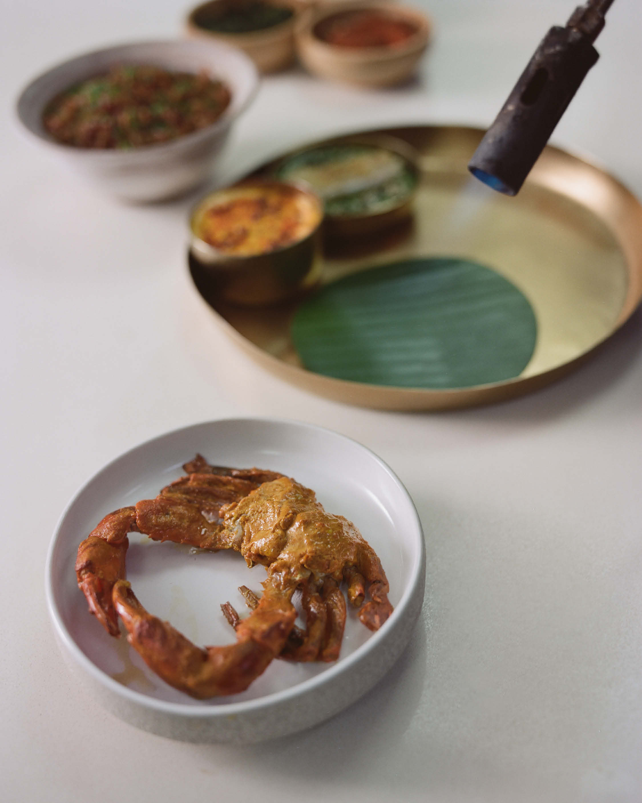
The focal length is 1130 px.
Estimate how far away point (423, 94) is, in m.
0.912
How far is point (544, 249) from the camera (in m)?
0.726
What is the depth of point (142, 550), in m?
0.558
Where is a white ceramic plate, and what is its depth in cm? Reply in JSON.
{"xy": [223, 573], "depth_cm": 55.0}
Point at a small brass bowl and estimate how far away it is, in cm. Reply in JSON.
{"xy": [377, 208], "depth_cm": 75.5}
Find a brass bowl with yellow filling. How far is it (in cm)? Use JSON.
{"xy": [258, 241], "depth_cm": 71.0}
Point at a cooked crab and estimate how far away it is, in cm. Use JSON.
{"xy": [261, 539], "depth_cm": 53.6}
